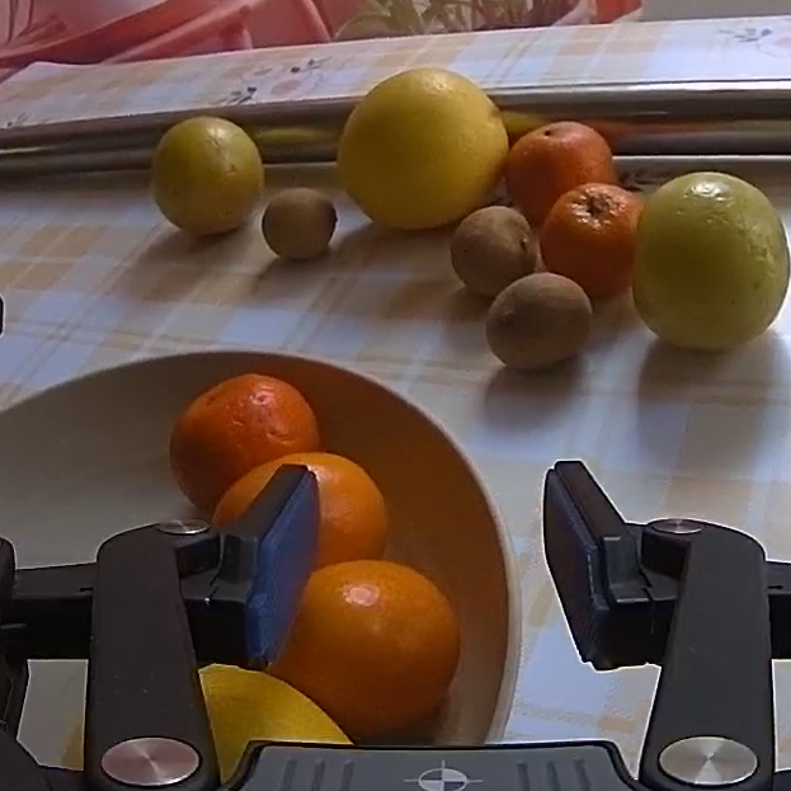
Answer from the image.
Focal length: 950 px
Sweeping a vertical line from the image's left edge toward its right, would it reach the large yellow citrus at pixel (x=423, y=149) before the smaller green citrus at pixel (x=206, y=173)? no
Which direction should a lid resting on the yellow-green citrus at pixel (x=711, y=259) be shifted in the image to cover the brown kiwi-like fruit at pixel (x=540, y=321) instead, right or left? left
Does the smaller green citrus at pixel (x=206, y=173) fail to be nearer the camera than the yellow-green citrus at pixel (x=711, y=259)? yes
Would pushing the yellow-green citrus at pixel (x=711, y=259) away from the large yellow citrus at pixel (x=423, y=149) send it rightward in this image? yes
